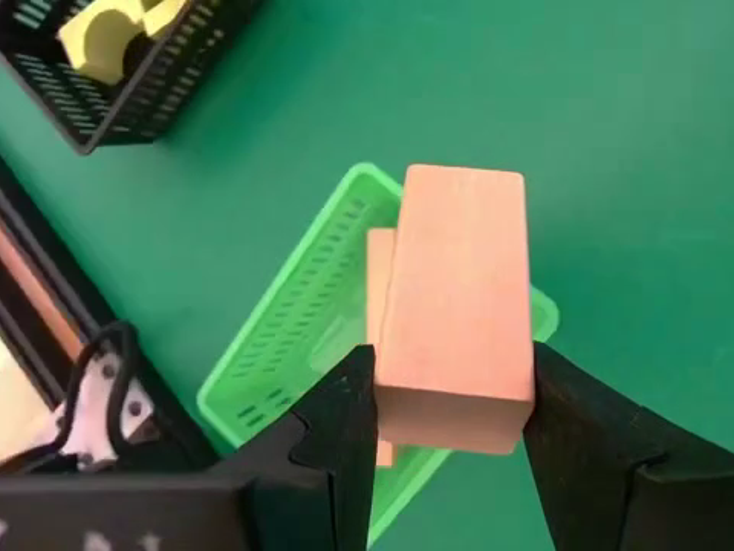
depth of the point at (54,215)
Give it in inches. Somewhere near 14.1 in.
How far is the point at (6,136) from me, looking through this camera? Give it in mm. Roughly 372 mm.
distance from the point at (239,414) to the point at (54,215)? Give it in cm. About 21.0 cm apart.
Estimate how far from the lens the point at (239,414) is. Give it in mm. Around 268 mm.
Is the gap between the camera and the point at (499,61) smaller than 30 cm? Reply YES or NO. YES
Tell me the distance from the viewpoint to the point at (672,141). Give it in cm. Maybe 22.6 cm.
